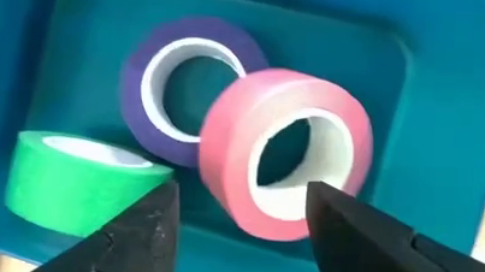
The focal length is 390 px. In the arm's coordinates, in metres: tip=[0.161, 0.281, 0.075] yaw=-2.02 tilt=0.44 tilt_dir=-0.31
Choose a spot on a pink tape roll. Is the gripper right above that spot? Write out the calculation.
Pink tape roll: at (283, 158)
Going straight down, the gripper lands at: (242, 200)
Gap right in the image ≈ 0.019 m
Gap up in the image ≈ 0.014 m
Image right, in the arm's axes = (cos(yaw), sin(yaw)) = (cos(-2.02), sin(-2.02)) = (-0.434, -0.901)
Image up, in the arm's axes = (-sin(yaw), cos(yaw)) = (0.901, -0.434)
Move = gap right × image right + gap up × image up = 0.019 × (-0.434, -0.901) + 0.014 × (0.901, -0.434) = (0.004, -0.023) m
New position = tip + move = (0.161, 0.281) + (0.004, -0.023) = (0.165, 0.258) m
Length of the move = √(0.004² + (-0.023)²) = 0.023 m
Lined up (within 0.02 m)? 0.023 ≥ 0.02, so no
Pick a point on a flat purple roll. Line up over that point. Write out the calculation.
Flat purple roll: at (179, 74)
Going straight down, the gripper lands at: (242, 200)
Gap right in the image ≈ -0.028 m
Gap up in the image ≈ 0.054 m
Image right, in the arm's axes = (cos(yaw), sin(yaw)) = (cos(-2.02), sin(-2.02)) = (-0.434, -0.901)
Image up, in the arm's axes = (-sin(yaw), cos(yaw)) = (0.901, -0.434)
Move = gap right × image right + gap up × image up = -0.028 × (-0.434, -0.901) + 0.054 × (0.901, -0.434) = (0.061, 0.002) m
New position = tip + move = (0.161, 0.281) + (0.061, 0.002) = (0.222, 0.283) m
Length of the move = √(0.061² + 0.002²) = 0.061 m
Lined up to begin with (within 0.02 m)? 0.061 ≥ 0.02, so no
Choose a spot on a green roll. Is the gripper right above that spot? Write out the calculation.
Green roll: at (71, 182)
Going straight down, the gripper lands at: (242, 200)
Gap right in the image ≈ -0.058 m
Gap up in the image ≈ 0.005 m
Image right, in the arm's axes = (cos(yaw), sin(yaw)) = (cos(-2.02), sin(-2.02)) = (-0.434, -0.901)
Image up, in the arm's axes = (-sin(yaw), cos(yaw)) = (0.901, -0.434)
Move = gap right × image right + gap up × image up = -0.058 × (-0.434, -0.901) + 0.005 × (0.901, -0.434) = (0.030, 0.050) m
New position = tip + move = (0.161, 0.281) + (0.030, 0.050) = (0.191, 0.331) m
Length of the move = √(0.030² + 0.050²) = 0.058 m
Lined up (within 0.02 m)? 0.058 ≥ 0.02, so no
